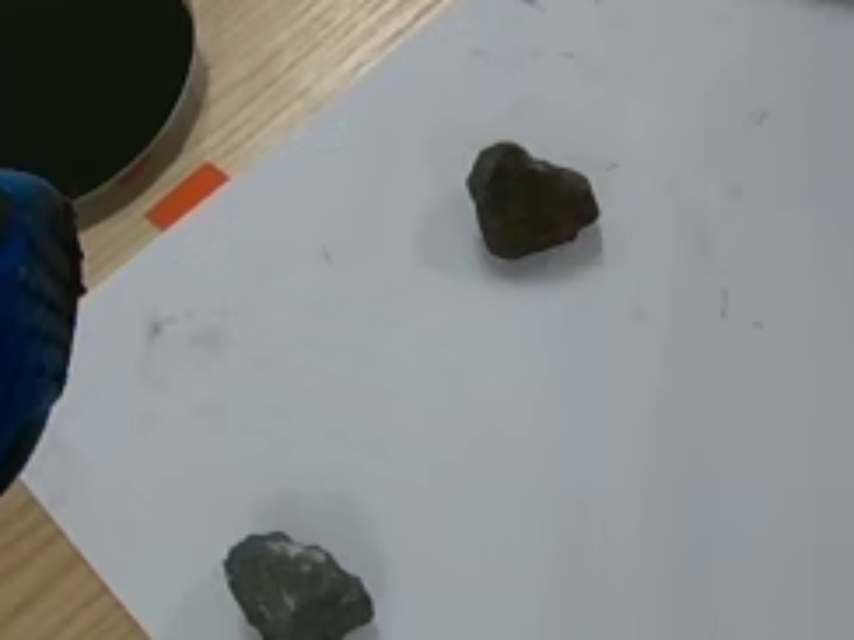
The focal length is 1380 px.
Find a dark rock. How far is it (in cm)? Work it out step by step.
Location: (295, 592)
Endpoints: (249, 623), (333, 560)
Size in pixels = √((333 - 249)² + (623 - 560)²) = 105 px
True size ≈ 2.0 cm
Depth = focal length · true size / size in pixels = 1380 · 2.0 / 105 = 26.3 cm
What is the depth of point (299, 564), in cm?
26.4
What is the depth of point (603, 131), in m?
0.322
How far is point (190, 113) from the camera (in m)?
0.328
